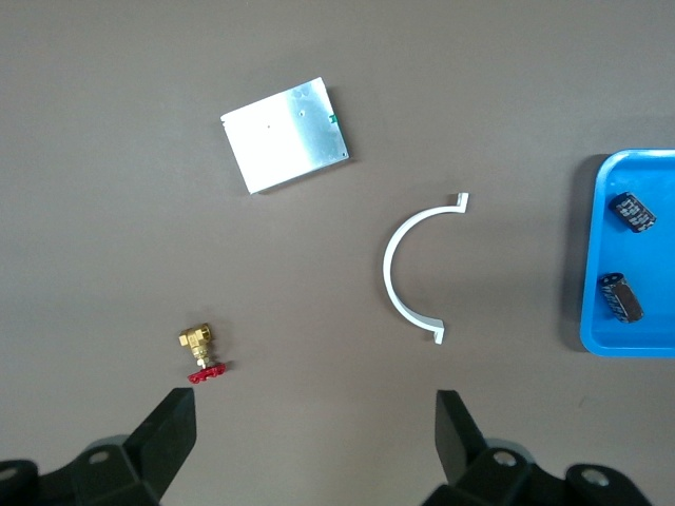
Moving straight along its axis, the tool tip reaches the level of the small brass valve at <197, 348> after 38.3 cm.
The lateral shift required before the jaws line up with the small brass valve at <197, 348> is 18.5 cm left.
